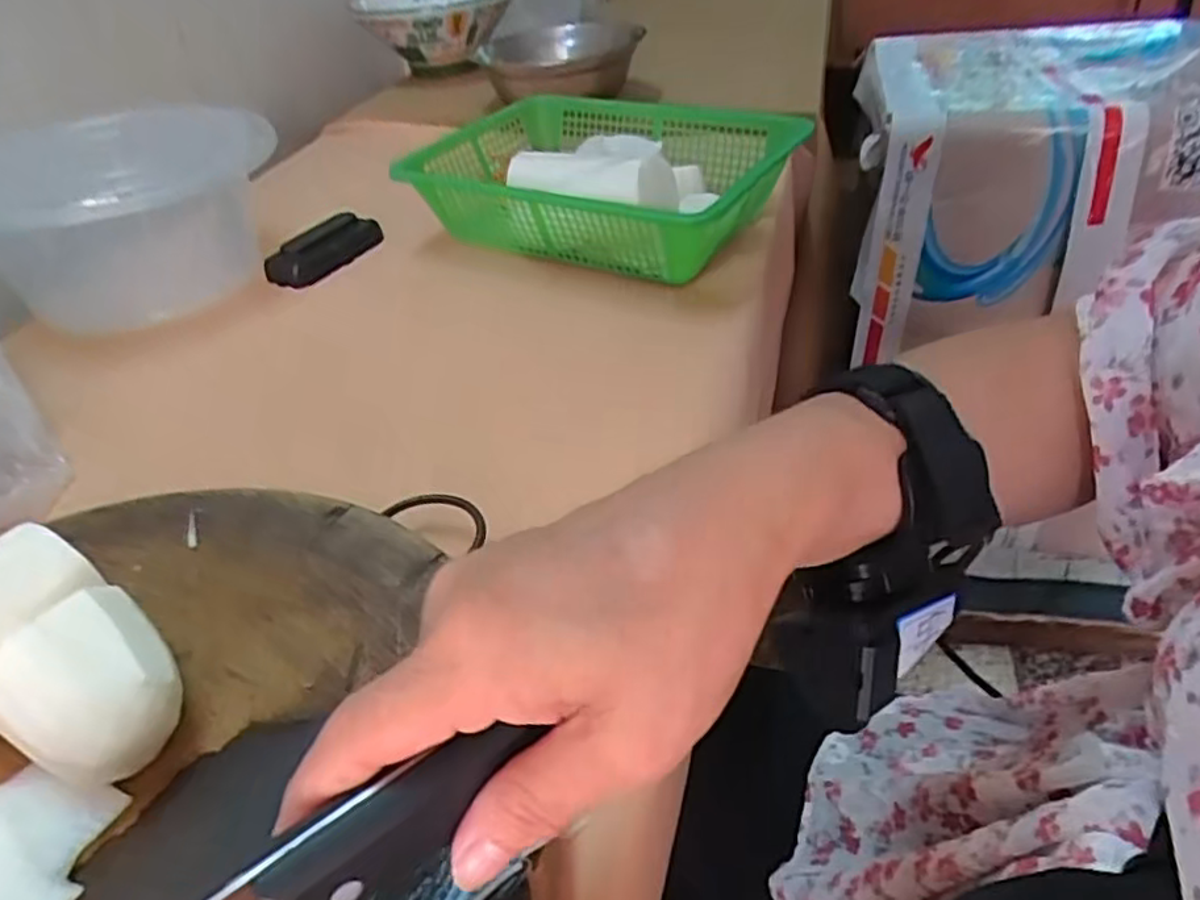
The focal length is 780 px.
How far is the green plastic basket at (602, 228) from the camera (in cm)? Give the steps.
Opposite edges: (391, 169), (766, 202)
Actual span ≈ 34.9 cm
Span in pixels = √((766 − 391)² + (202 − 169)²) = 376 px
Depth = focal length × actual span ÷ span in pixels = 780 × 34.9 ÷ 376 = 72.4 cm
